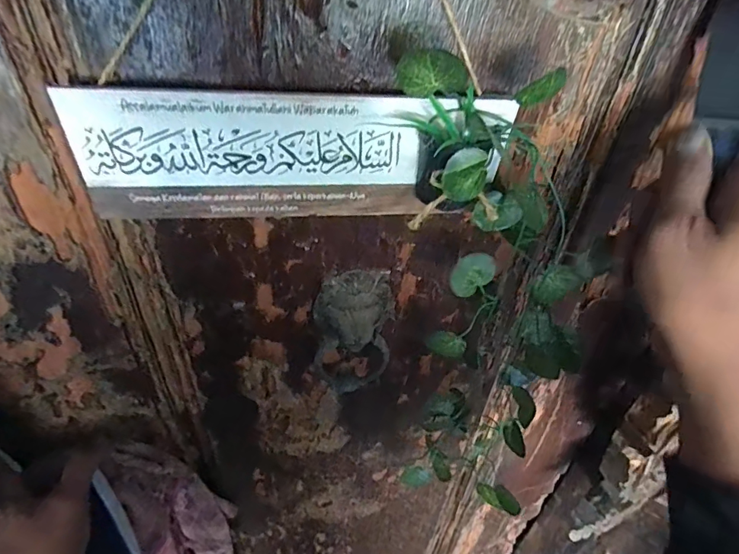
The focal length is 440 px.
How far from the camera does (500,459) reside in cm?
56.9

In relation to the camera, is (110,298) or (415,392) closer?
(110,298)

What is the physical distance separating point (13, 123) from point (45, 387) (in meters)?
0.217

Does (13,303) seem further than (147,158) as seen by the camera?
Yes

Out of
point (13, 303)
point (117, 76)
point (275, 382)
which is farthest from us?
point (275, 382)

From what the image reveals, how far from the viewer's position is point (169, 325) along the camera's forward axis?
1.121 feet

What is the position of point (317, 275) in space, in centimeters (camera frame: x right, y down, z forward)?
(-3.9, -0.1, 33.3)

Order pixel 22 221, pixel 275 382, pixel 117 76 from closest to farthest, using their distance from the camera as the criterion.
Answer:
pixel 117 76 → pixel 22 221 → pixel 275 382

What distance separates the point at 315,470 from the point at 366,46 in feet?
1.440

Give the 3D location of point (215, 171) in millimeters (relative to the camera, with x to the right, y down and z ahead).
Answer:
(-91, -63, 262)

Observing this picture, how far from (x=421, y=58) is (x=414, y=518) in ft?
2.016

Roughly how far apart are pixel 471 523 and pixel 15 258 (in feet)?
2.245

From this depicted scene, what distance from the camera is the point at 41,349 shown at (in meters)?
0.333

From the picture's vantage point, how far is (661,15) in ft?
0.852

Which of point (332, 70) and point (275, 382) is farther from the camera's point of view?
point (275, 382)

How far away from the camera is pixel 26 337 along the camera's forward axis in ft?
1.057

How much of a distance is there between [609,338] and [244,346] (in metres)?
0.352

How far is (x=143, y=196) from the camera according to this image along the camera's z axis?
0.880ft

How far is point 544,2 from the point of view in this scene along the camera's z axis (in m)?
0.246

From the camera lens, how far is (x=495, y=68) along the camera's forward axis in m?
0.262

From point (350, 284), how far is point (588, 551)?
1.922 ft

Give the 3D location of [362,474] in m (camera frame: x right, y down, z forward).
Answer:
(-0.009, 0.235, 0.526)

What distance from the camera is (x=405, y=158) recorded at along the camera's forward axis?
277mm
